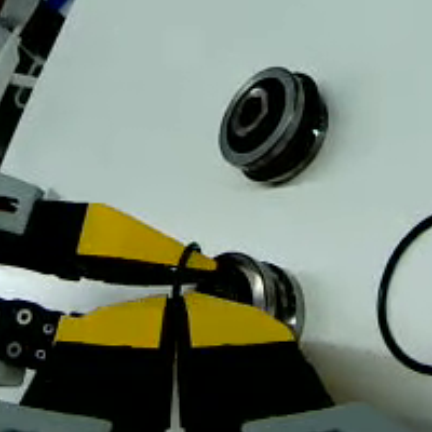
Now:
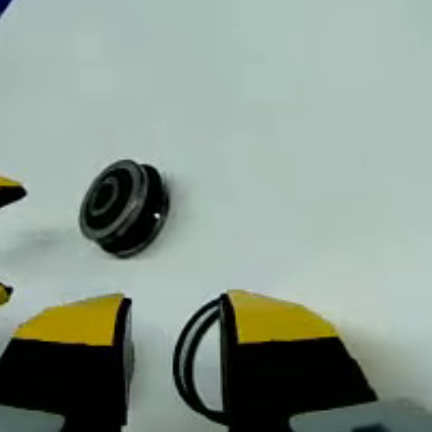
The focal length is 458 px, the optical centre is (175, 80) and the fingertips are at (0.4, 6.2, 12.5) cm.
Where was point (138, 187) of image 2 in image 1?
[293, 97]
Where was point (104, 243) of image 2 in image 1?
[254, 167]
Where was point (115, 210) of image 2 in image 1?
[266, 127]
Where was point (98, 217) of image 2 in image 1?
[244, 137]
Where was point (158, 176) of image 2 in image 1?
[315, 87]
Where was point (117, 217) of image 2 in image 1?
[270, 134]
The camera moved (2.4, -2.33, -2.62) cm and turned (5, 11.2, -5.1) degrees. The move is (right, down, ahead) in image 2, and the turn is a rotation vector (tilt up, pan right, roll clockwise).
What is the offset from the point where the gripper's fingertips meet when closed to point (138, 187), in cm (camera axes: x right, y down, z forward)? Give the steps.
In image 1: (293, 97)
Lens distortion: small
Corrected for the turn = (293, 97) rotated by (-5, -11.2, 5.1) degrees = (198, 143)
Shift in x = 198 − 138 = 60 px
Pixels from centre = 198 − 175 = 23 px
Depth = (focal length × move right − pixels from centre × move ahead) / shift = (458 × 2.4 − 23 × (-2.62)) / 60 = (1099.2 − (-60.26)) / 60 = 1159.46 / 60 = 19.3 cm
Right of the camera = (x − centre x) × depth / focal length = (138 − 175) × 19.3 / 458 = -1.6 cm
Down from the camera = (y − centre y) × depth / focal length = (187 − 80) × 19.3 / 458 = 4.5 cm
Offset = (right, down, depth) − fingertips = (-1.6, 4.5, 19.3) − (0.4, 6.2, 12.5) = (-2.0, -1.7, 6.8) cm
Would the fingertips close on that exact spot? no
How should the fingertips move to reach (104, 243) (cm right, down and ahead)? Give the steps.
In image 1: (254, 167)
Lens distortion: too large to triangulate
Depth ≈ 19.0 cm
Right of the camera ≈ -3.1 cm
Down from the camera ≈ 7.1 cm
Offset = (right, down, depth) − fingertips = (-3.1, 7.1, 19.0) − (0.4, 6.2, 12.5) = (-3.5, 0.9, 6.5) cm
Would the fingertips close on that exact spot? no
